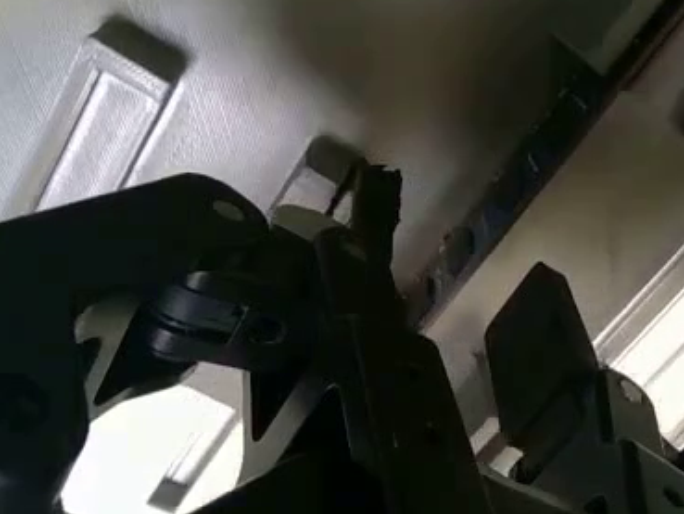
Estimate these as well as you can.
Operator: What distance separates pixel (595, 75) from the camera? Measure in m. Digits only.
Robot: 0.142
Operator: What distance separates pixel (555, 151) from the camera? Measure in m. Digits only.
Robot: 0.144
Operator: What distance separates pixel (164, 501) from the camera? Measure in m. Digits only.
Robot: 0.223
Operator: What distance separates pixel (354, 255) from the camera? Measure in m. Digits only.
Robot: 0.114
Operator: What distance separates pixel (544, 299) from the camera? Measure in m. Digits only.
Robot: 0.136
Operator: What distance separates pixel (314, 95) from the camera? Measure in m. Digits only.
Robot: 0.157
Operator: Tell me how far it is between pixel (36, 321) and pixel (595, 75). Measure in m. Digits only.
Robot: 0.112
